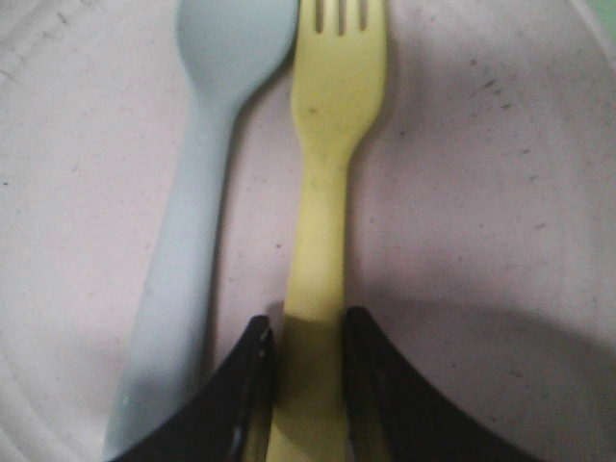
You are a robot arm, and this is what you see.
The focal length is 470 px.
Question: How much distance separates the camera from the pale blue-green spoon at pixel (207, 241)? (in m) Tell me briefly.
Answer: 0.124 metres from the camera.

Question: Estimate how far from the lens point (527, 344) is. (in m) Tell me briefly.
Answer: About 0.127 metres.

Question: From this vantage point, how far off is the yellow fork at pixel (337, 97)? (in m) Answer in a sentence.
Answer: It's roughly 0.120 metres from the lens.

Question: Is it point (358, 362) or point (19, 330) that's farther from the camera? Answer in a sentence.
Answer: That's point (19, 330).

Question: Depth estimate for the plate at pixel (461, 193), please. (in m) Answer in a sentence.
Answer: It's about 0.129 metres away.

Question: Would point (46, 78) be more than 0.06 metres from the camera in this shot?
Answer: Yes

